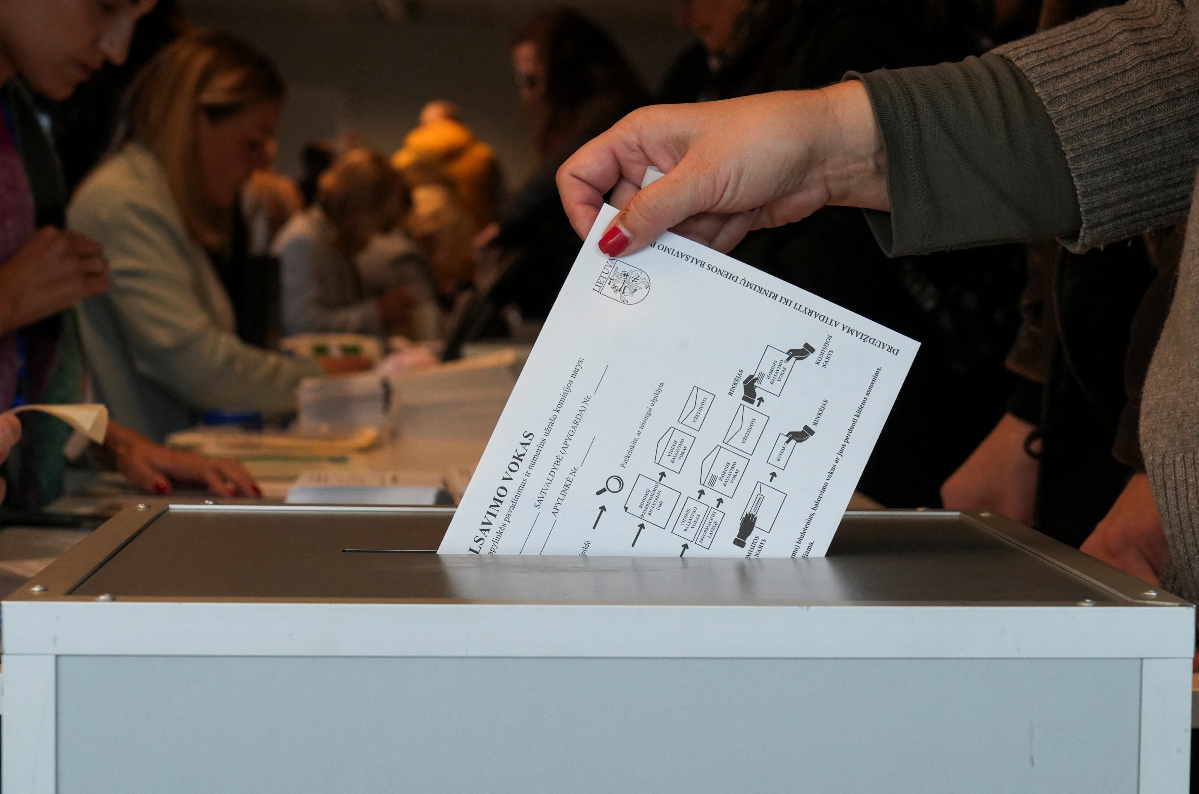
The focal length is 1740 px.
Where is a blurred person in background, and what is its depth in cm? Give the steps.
Pixel: (179, 242)
Edge pixels: (164, 437), (197, 30)
Size in the image = sqrt((197 - 164)**2 + (437 - 30)**2) = 408 px
True size ~ 64.5 cm
Depth = focal length * true size / size in the image = 1740 * 64.5 / 408 = 275.1 cm
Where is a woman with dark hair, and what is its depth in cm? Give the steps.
Pixel: (566, 121)
Edge pixels: (520, 316), (585, 18)
Size in the image = sqrt((585 - 520)**2 + (316 - 18)**2) = 305 px
True size ~ 55.7 cm
Depth = focal length * true size / size in the image = 1740 * 55.7 / 305 = 317.8 cm
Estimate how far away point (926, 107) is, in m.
1.176
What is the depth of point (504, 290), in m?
3.369
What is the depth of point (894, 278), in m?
2.095
